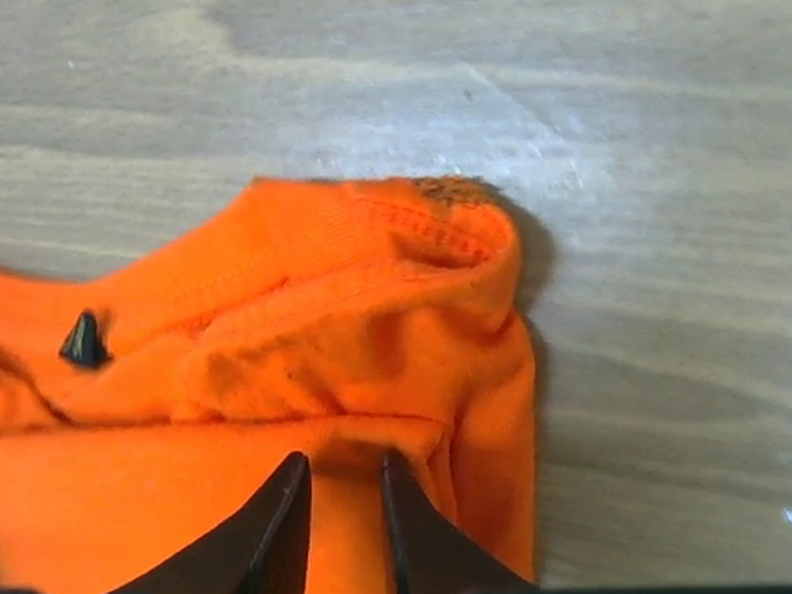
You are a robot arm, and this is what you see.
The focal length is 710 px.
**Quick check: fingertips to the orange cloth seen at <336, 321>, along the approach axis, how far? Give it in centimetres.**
1.9cm

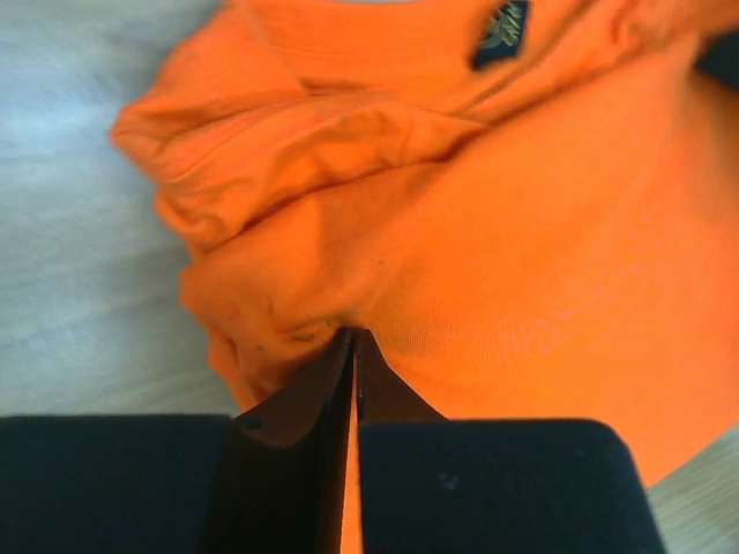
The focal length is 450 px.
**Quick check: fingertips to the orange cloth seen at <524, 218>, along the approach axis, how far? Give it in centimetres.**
3.6cm

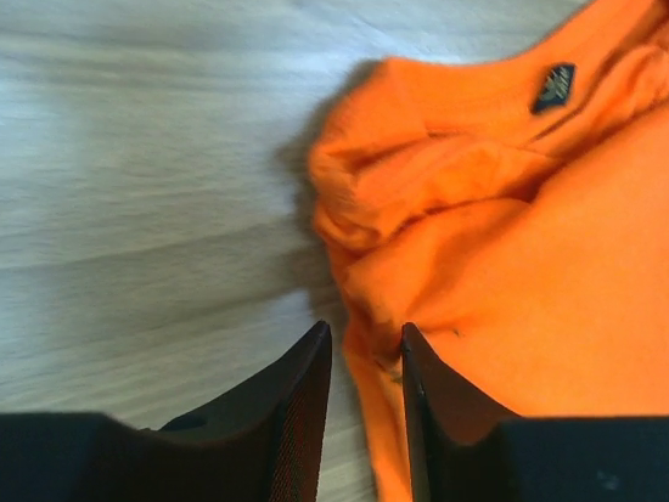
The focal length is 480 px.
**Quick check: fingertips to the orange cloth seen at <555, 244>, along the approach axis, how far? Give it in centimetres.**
4.3cm

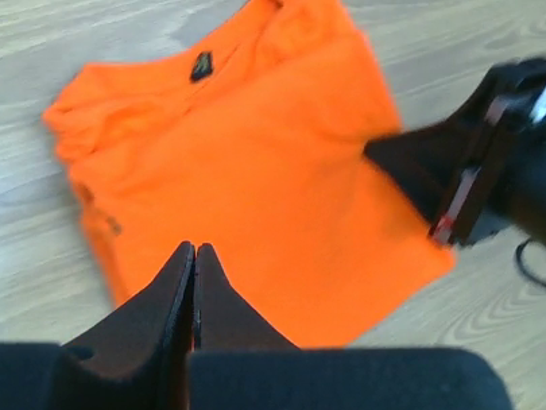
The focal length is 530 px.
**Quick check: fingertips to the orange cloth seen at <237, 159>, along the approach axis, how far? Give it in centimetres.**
15.1cm

